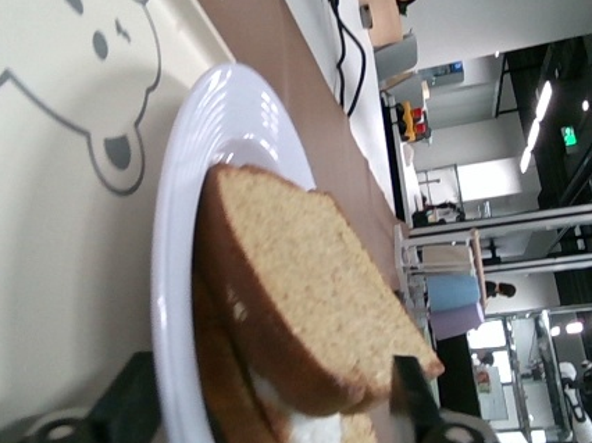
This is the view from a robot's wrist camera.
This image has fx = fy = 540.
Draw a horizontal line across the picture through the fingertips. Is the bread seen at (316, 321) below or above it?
Above.
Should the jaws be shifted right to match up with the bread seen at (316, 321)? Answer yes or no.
Yes.
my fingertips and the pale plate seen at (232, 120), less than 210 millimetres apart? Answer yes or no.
Yes.
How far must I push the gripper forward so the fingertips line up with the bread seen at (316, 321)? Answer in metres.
~0.031 metres.
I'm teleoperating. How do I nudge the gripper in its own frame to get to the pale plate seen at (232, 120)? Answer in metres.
Left by 0.023 metres, up by 0.087 metres, forward by 0.077 metres.
